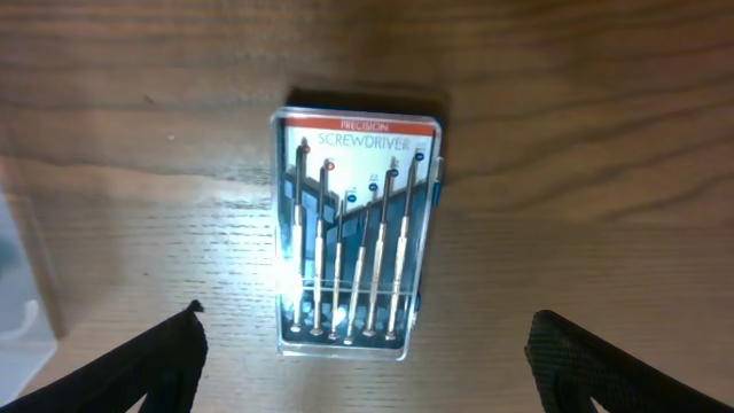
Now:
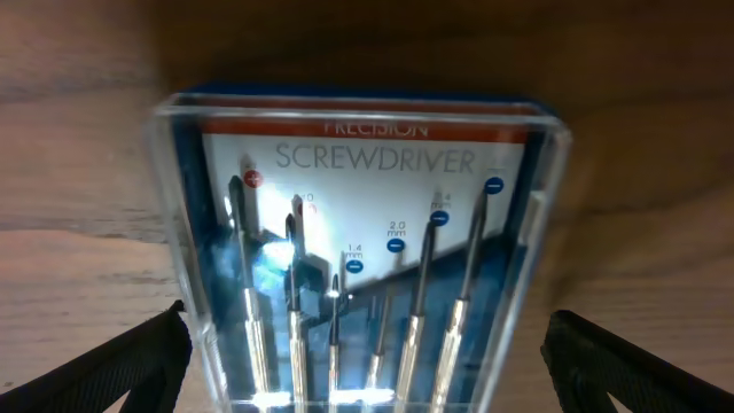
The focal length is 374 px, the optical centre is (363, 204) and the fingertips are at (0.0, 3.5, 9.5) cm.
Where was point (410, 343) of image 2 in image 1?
[379, 242]
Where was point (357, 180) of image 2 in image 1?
[355, 152]
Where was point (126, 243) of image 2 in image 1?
[235, 183]
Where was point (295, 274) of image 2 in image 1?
[322, 200]
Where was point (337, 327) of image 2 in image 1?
[341, 232]
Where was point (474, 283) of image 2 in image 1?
[410, 209]
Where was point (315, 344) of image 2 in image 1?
[329, 242]
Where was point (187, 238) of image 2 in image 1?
[275, 180]
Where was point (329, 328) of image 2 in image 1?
[337, 231]
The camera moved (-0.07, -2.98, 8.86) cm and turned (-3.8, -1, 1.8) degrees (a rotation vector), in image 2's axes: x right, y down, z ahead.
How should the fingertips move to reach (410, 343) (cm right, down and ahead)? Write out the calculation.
Same point in image 1: (379, 242)
Lens distortion: small
With the camera's turn undone = (379, 242) rotated by (3.8, 1, -1.8) degrees = (386, 216)
Shift in y = 216 - 343 = -127 px
Pixels from centre = 216 - 204 = 12 px
Depth = (focal length * move down - pixels from centre * move ahead) / shift = (374 * (-2.98) - 12 * 8.86) / (-127) = (-1114.52 - 106.32) / (-127) = -1220.84 / (-127) = 9.6 cm
Right of the camera = (x - centre x) * depth / focal length = (410 - 363) * 9.6 / 374 = 1.2 cm
Down from the camera = (y - centre y) * depth / focal length = (343 - 204) * 9.6 / 374 = 3.6 cm
Offset = (right, down, depth) - fingertips = (1.2, 3.6, 9.6) - (0.0, 3.5, 9.5) = (1.2, 0.1, 0.1) cm
Would closing now pinch that exact spot? yes
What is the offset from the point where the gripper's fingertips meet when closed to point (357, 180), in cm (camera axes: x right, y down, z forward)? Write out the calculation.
Same point in image 1: (355, 152)
Lens distortion: small
With the camera's turn undone = (355, 152) rotated by (3.8, 1, -1.8) degrees = (359, 127)
Shift in y = 127 - 180 = -53 px
Pixels from centre = 127 - 204 = -77 px
Depth = (focal length * move down - pixels from centre * move ahead) / shift = (374 * (-2.98) - (-77) * 8.86) / (-53) = (-1114.52 - (-682.22)) / (-53) = -432.3 / (-53) = 8.2 cm
Right of the camera = (x - centre x) * depth / focal length = (357 - 363) * 8.2 / 374 = -0.1 cm
Down from the camera = (y - centre y) * depth / focal length = (180 - 204) * 8.2 / 374 = -0.5 cm
Offset = (right, down, depth) - fingertips = (-0.1, -0.5, 8.2) - (0.0, 3.5, 9.5) = (-0.1, -4.0, -1.3) cm
Would closing now pinch that exact spot? no
